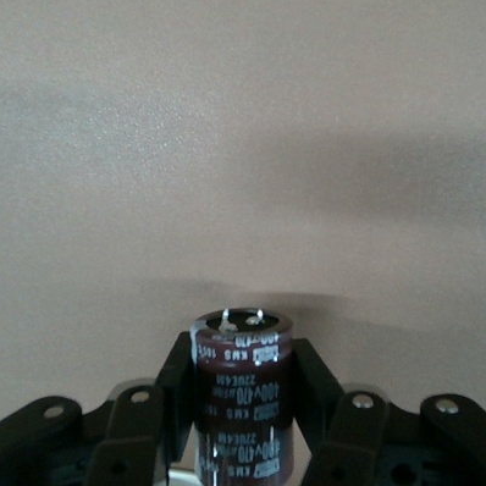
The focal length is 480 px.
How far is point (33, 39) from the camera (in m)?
0.175
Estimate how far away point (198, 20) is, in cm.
17.0
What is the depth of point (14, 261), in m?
0.184
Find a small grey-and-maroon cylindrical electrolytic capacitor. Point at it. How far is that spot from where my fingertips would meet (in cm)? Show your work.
Where the fingertips would meet: at (246, 377), depth ≈ 16.4 cm
Small grey-and-maroon cylindrical electrolytic capacitor: at (241, 346), depth ≈ 12.7 cm
Forward = object depth - fingertip depth = 12.7 - 16.4 = -3.7 cm
Right of the fingertips ≈ 0.1 cm
Down from the fingertips ≈ -2.2 cm
Straight-line distance = √(forward² + right² + down²) = √((-3.7)² + 0.1² + (-2.2)²) = 4.3 cm
